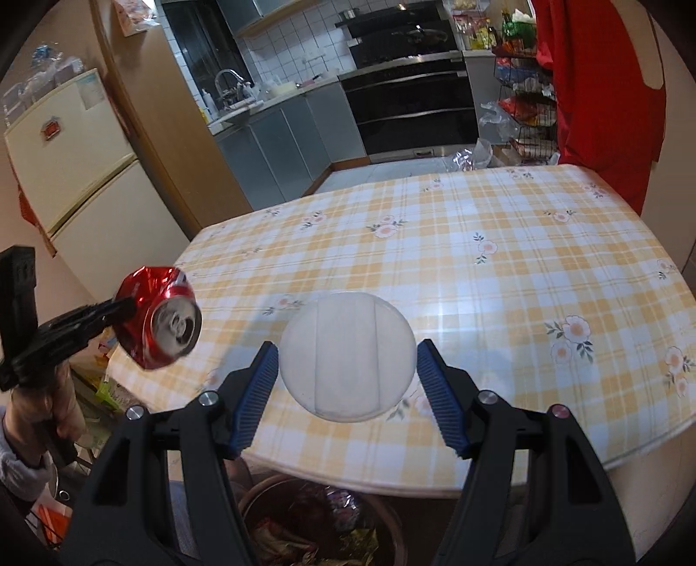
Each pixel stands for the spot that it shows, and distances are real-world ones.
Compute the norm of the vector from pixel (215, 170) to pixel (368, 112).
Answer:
127.1 cm.
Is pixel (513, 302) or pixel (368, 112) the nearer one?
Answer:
Pixel (513, 302).
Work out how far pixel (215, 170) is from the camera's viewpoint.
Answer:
104.0 cm.
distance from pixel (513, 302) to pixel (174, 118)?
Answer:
126.6 cm.
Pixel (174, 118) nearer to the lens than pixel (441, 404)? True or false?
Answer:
False.
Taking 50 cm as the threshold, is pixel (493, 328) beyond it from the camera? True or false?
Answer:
False.
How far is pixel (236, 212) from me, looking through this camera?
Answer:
118.4 cm.
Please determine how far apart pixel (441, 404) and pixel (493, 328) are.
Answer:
22.2 cm.
